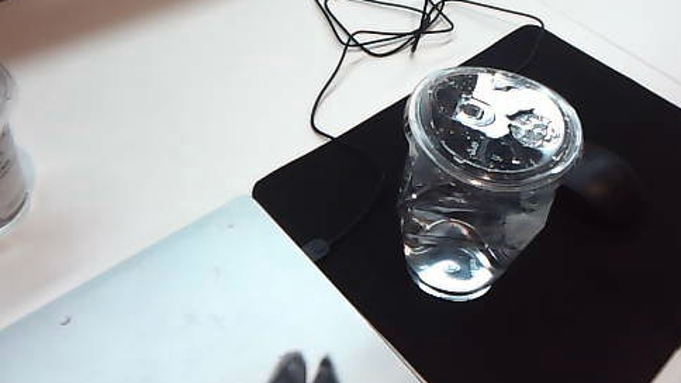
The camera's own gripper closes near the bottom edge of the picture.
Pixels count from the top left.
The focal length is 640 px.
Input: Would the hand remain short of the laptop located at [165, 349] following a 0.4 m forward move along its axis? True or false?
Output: false
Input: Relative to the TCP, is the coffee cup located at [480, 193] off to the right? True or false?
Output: true
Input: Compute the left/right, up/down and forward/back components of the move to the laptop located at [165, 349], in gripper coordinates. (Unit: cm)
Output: 11.4 cm left, 21.9 cm down, 19.9 cm forward
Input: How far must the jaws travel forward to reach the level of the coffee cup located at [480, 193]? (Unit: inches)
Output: 8.6 in
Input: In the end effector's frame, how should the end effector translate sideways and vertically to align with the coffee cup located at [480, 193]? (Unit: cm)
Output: 6.5 cm right, 11.9 cm down
